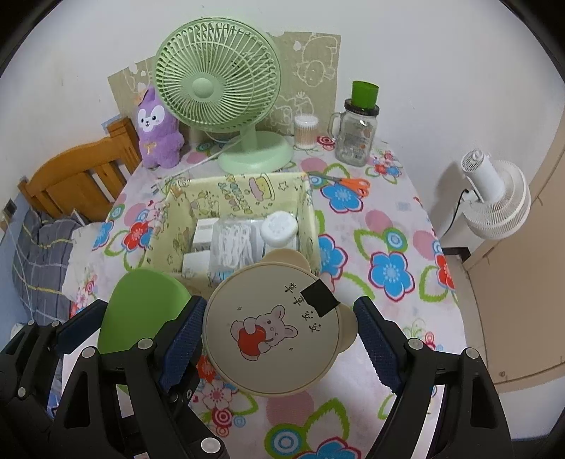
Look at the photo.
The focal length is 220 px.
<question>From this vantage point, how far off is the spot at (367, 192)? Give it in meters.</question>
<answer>Depth: 0.396 meters.</answer>
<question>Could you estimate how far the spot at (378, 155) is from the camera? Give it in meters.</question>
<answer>Around 0.475 meters.</answer>
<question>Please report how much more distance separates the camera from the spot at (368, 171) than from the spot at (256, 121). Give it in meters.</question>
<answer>Just about 0.114 meters.</answer>
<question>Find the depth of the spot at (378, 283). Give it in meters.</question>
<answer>Depth: 0.293 meters.</answer>
